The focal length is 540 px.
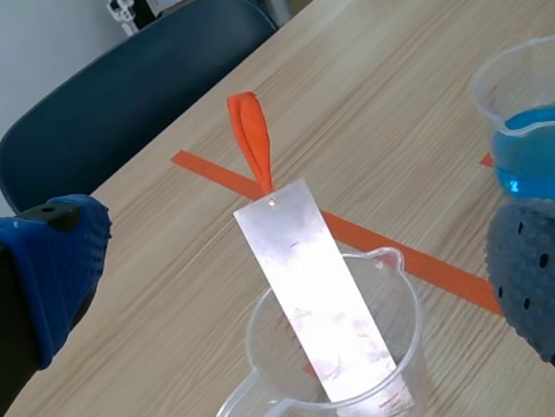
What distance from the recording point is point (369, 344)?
298 millimetres

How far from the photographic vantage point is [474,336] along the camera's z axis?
0.335 metres

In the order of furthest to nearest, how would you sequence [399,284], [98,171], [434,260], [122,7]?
[122,7] → [98,171] → [434,260] → [399,284]

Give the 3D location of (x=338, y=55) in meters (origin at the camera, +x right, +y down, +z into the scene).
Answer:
(0.071, -0.180, 0.638)

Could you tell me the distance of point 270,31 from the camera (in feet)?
2.478

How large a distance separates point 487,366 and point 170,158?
415 mm

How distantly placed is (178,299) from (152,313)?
0.082ft

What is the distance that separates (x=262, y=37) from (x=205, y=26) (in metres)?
0.080

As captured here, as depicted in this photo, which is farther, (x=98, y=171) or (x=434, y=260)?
(x=98, y=171)

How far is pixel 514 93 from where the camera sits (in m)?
0.399

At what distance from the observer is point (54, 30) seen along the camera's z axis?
1566mm

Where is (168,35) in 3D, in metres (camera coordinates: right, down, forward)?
(-0.150, -0.237, 0.733)

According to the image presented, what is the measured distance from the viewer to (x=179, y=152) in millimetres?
615

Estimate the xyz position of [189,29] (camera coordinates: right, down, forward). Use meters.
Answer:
(-0.122, -0.247, 0.737)

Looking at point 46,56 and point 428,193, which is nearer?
point 428,193

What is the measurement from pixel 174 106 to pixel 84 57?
1.107 meters

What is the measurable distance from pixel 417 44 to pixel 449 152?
0.622 ft

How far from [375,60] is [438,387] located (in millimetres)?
391

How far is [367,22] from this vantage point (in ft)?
2.197

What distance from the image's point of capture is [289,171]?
1.695ft

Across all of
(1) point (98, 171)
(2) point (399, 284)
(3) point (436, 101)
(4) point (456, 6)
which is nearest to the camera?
(2) point (399, 284)

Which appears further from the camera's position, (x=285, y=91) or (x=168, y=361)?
(x=285, y=91)

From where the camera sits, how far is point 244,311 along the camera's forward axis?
0.414 metres
